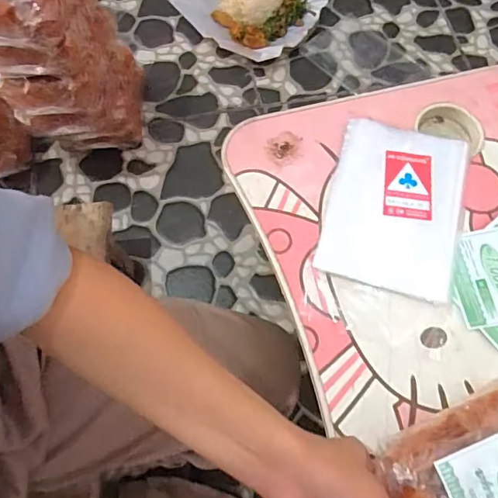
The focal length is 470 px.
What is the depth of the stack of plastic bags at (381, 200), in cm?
49.2
